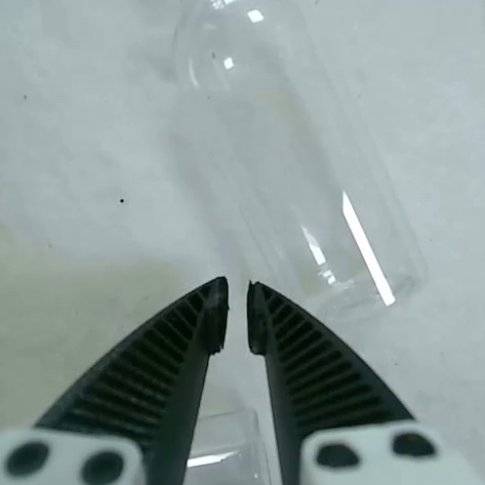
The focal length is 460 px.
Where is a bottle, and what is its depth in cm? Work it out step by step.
Location: (329, 231)
Edges: (225, 186), (350, 125)
Span in pixels = √((350 − 225)² + (186 − 125)²) = 139 px
Physical span ≈ 4.7 cm
Distance from the camera = focal length × physical span / span in pixels = 460 × 4.7 / 139 = 15.6 cm
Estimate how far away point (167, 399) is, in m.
0.090
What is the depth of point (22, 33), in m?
0.145
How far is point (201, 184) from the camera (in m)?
0.152
